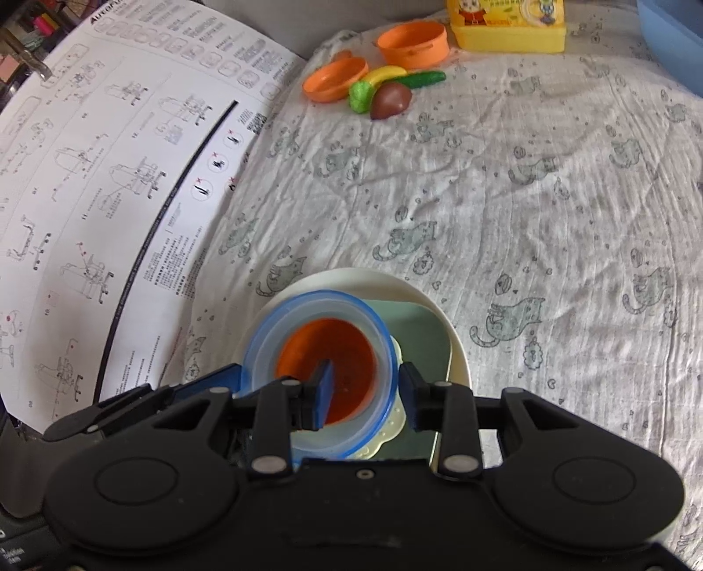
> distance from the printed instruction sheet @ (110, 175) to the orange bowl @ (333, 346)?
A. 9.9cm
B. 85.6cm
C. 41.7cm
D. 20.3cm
C.
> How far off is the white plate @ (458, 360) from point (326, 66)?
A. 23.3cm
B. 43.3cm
B.
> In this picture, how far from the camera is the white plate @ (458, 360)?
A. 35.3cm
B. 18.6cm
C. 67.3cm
B.
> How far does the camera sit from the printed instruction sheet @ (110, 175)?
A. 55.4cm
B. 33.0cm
B.
